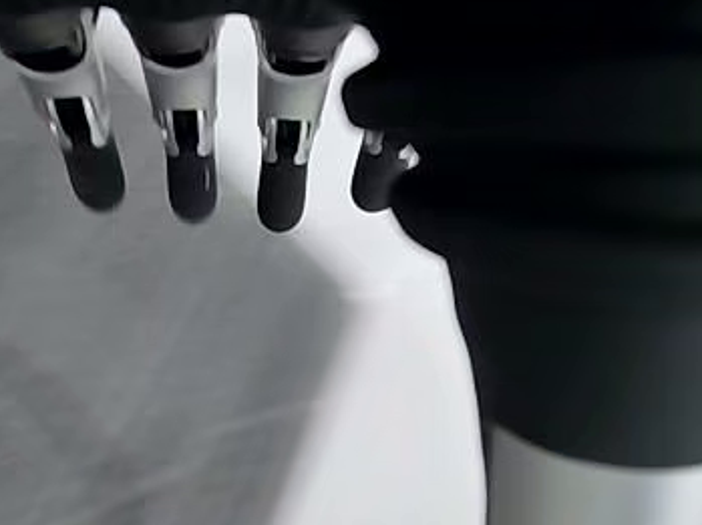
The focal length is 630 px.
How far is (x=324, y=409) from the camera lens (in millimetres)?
890

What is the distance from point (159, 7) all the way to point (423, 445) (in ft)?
2.232

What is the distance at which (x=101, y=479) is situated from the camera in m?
0.641

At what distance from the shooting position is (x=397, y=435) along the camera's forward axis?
2.461ft

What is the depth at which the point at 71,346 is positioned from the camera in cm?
67.0

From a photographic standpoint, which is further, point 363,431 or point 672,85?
point 363,431

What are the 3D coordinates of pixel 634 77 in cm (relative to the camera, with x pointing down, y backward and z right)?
(-1.3, -4.9, 2.0)

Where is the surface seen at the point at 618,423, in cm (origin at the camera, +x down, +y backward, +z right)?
(1.4, -5.6, 2.3)

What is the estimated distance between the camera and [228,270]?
855mm

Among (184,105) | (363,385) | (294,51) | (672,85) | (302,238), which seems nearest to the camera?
(672,85)

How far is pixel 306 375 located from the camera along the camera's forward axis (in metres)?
0.888

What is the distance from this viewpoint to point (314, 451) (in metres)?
0.845

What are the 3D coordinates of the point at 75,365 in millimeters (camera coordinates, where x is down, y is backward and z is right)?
(114, -666, -313)

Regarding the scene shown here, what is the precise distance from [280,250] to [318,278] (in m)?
0.077

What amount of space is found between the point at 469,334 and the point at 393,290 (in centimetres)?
94.8

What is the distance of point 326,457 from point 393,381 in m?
0.137

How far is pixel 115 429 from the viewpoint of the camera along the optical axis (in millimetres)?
672

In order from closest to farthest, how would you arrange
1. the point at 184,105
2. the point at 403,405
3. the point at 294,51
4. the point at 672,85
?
1. the point at 672,85
2. the point at 294,51
3. the point at 184,105
4. the point at 403,405

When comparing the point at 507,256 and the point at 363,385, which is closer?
the point at 507,256

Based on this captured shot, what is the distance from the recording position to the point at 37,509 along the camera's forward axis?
23.13 inches

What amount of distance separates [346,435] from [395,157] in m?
0.718
